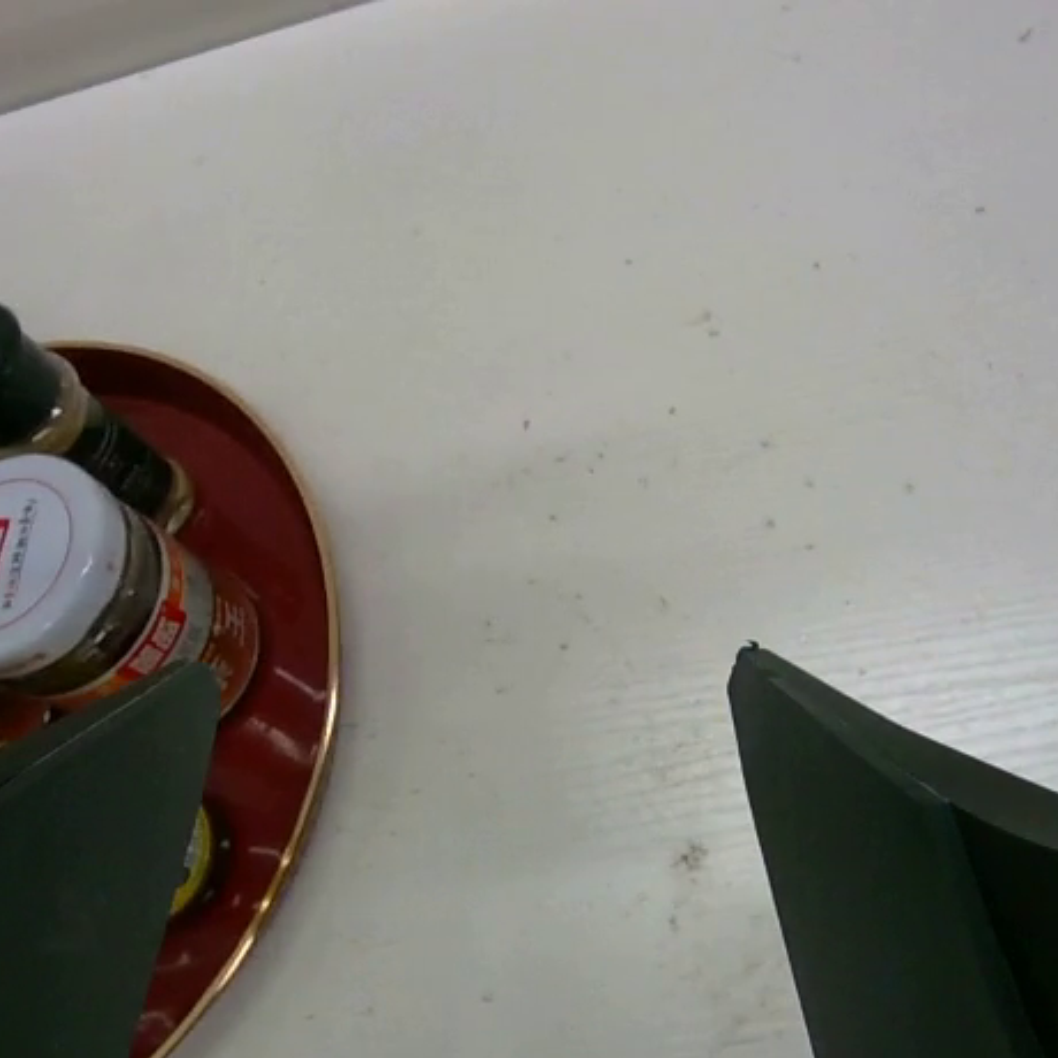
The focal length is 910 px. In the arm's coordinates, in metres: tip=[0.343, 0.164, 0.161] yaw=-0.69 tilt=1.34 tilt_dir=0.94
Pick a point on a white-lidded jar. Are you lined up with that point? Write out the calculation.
White-lidded jar: pixel (14, 569)
Where the gripper would land, going straight down: (605, 825)
Offset right in the image ≈ -0.135 m
Offset up in the image ≈ 0.055 m
Image right, in the arm's axes = (cos(yaw), sin(yaw)) = (cos(-0.69), sin(-0.69)) = (0.771, -0.637)
Image up, in the arm's axes = (-sin(yaw), cos(yaw)) = (0.637, 0.771)
Move = offset right * image right + offset up * image up = -0.135 * (0.771, -0.637) + 0.055 * (0.637, 0.771) = (-0.069, 0.128) m
Goal = tip + move = (0.343, 0.164) + (-0.069, 0.128) = (0.274, 0.292) m
Length of the move = sqrt((-0.069)^2 + 0.128^2) = 0.145 m
Lined up (within 0.02 m)? 0.145 >= 0.02, so no
